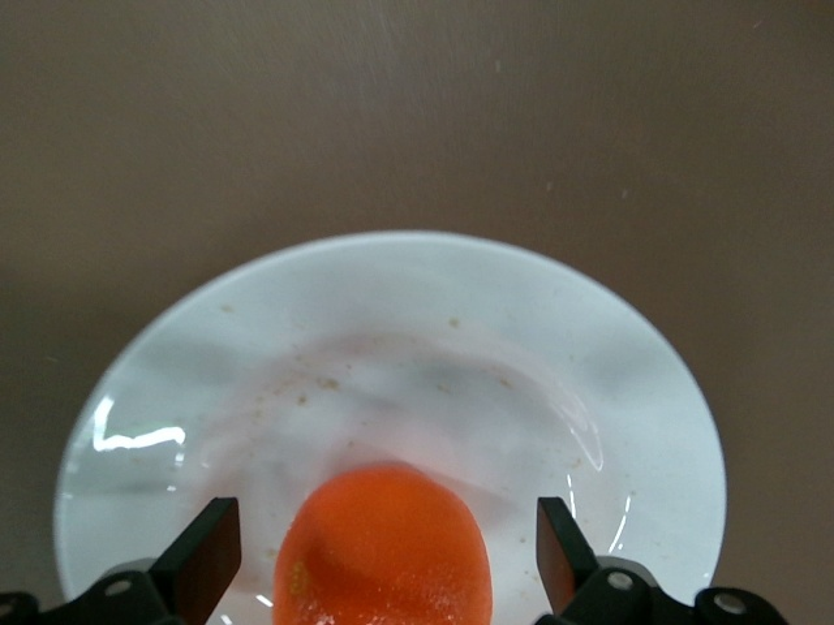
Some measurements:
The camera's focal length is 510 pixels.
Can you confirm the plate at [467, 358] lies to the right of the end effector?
yes
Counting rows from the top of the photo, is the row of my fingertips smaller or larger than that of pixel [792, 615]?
Smaller.
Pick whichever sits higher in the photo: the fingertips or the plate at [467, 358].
The plate at [467, 358].
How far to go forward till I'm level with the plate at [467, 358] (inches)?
Roughly 0.5 inches.
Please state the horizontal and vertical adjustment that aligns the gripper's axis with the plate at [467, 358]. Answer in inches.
1.0 inches to the right, then 1.9 inches up.
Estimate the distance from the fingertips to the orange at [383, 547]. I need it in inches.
Roughly 0.8 inches.
